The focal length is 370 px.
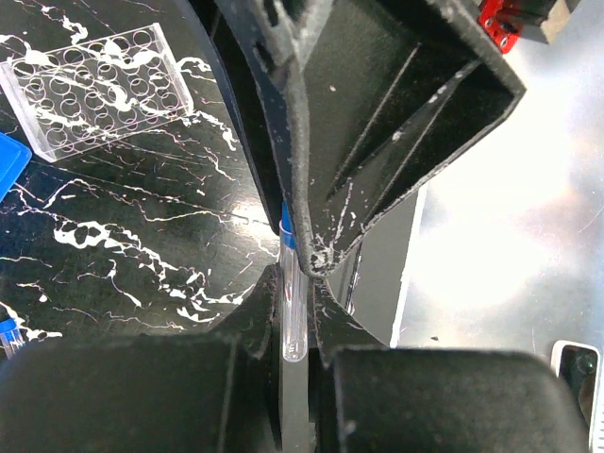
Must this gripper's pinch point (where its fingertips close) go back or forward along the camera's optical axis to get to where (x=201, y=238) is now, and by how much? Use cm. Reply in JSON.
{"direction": "forward", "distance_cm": 20.8}

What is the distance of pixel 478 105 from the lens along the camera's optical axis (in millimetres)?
95

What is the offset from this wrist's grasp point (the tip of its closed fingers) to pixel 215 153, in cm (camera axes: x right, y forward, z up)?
(-8.5, 21.4, 9.5)

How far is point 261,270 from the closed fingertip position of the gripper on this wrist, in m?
0.229

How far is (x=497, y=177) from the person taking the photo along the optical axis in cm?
46.7

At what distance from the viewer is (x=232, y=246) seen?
366 millimetres

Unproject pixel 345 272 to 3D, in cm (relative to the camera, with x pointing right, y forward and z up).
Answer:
(4.6, 39.8, -4.6)

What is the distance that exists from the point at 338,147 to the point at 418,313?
0.374 m

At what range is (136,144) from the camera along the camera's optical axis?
0.342 m

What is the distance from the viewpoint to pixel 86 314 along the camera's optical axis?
0.325 metres

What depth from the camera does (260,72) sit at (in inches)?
2.81

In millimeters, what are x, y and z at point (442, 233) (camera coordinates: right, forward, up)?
(165, 438, -4)

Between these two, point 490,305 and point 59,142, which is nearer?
point 59,142

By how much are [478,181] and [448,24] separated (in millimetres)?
436

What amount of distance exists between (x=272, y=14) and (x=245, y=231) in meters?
0.323

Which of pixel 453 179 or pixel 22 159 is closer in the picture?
pixel 22 159

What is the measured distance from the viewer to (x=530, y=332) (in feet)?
1.556

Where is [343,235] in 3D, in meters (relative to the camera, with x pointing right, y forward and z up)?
(0.013, 0.114, -0.002)

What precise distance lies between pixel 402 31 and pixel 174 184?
0.307 metres

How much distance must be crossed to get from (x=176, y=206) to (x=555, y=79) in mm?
529

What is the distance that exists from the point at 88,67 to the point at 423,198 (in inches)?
14.48

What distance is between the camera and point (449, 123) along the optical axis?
10.0cm

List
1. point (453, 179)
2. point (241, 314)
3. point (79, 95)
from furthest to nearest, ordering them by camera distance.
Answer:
point (453, 179), point (79, 95), point (241, 314)

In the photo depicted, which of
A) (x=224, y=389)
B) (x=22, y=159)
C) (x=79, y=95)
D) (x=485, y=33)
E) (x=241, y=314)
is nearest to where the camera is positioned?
(x=224, y=389)

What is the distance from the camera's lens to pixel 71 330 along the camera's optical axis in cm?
32.1

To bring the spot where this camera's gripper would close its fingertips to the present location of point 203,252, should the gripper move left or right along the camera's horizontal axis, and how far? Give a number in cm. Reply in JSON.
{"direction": "left", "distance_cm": 9.5}

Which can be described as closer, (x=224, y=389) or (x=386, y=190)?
(x=224, y=389)
